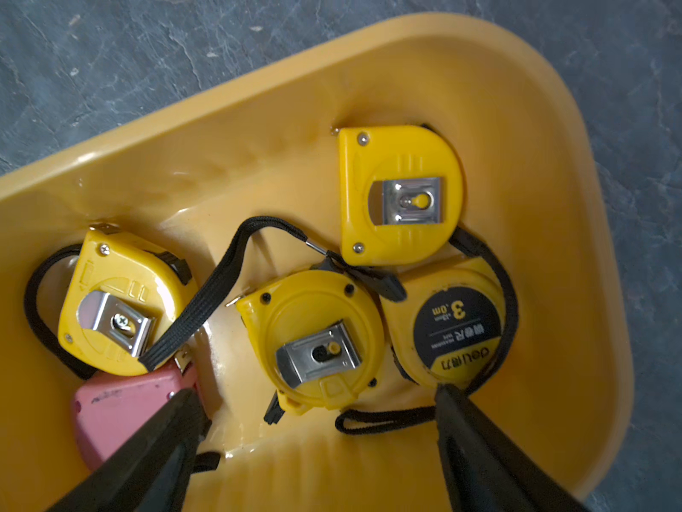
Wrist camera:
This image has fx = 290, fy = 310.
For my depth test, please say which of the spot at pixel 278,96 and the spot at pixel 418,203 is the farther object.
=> the spot at pixel 418,203
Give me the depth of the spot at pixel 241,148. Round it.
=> about 12 cm
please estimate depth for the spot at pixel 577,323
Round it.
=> about 11 cm
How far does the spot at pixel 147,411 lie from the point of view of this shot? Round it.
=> about 13 cm
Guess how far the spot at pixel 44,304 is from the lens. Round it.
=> about 13 cm
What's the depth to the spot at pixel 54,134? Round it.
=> about 13 cm
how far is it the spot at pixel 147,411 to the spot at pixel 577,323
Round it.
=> about 19 cm
